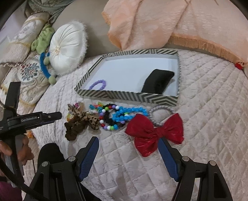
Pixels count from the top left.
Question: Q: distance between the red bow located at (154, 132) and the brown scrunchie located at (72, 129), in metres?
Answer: Close to 0.204m.

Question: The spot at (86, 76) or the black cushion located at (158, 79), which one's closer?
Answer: The black cushion located at (158, 79) is nearer.

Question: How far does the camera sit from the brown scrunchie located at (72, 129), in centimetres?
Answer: It's roughly 23.5cm from the lens.

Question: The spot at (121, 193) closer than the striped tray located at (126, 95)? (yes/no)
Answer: Yes

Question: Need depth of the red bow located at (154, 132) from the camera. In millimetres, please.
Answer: Depth: 166mm.

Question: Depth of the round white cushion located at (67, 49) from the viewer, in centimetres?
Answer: Somewhere near 47.5cm.

